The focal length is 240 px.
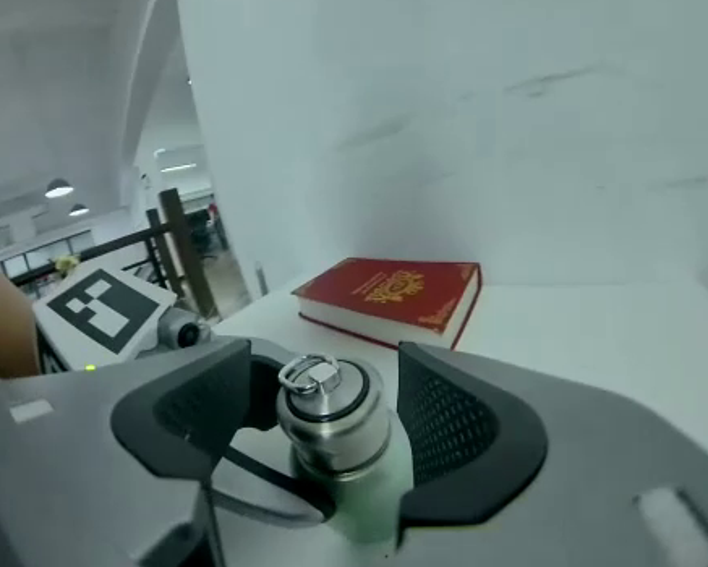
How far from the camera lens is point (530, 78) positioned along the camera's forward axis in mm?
215

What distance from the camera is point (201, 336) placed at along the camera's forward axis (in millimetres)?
154

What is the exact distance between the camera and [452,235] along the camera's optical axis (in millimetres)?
393

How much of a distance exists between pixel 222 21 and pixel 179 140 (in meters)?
4.325

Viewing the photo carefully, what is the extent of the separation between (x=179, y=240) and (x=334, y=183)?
1.852 m

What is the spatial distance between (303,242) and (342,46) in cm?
46.0

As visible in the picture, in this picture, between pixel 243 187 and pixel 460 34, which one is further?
pixel 243 187

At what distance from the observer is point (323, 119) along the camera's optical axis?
0.414 metres

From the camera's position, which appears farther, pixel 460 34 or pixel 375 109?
pixel 375 109

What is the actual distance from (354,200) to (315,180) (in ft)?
0.364

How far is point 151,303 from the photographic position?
0.134 metres

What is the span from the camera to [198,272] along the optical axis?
190.9 cm

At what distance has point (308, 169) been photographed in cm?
50.1

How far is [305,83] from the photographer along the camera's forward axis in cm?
39.0

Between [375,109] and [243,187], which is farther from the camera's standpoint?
[243,187]

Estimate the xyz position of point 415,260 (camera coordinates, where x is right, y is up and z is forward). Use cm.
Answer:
(11.5, 4.2, 45.5)

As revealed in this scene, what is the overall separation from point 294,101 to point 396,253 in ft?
1.313

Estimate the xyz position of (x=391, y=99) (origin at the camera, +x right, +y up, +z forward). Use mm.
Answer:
(70, 296, 329)

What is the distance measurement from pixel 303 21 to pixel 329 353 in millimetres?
629

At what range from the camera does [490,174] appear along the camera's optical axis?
313 mm

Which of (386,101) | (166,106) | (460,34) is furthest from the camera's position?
(166,106)

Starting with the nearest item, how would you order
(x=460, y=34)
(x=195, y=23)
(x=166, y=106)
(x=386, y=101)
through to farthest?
(x=460, y=34) < (x=386, y=101) < (x=195, y=23) < (x=166, y=106)

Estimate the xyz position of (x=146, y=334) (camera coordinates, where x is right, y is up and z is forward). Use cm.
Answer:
(-12.2, -3.7, 11.9)
